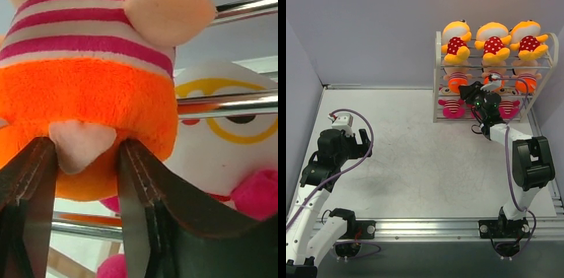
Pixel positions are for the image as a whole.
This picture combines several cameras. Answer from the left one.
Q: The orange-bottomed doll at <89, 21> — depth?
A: 14.4 centimetres
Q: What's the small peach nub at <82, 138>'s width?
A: 1.7 centimetres
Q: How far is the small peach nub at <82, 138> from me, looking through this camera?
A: 12.8 centimetres
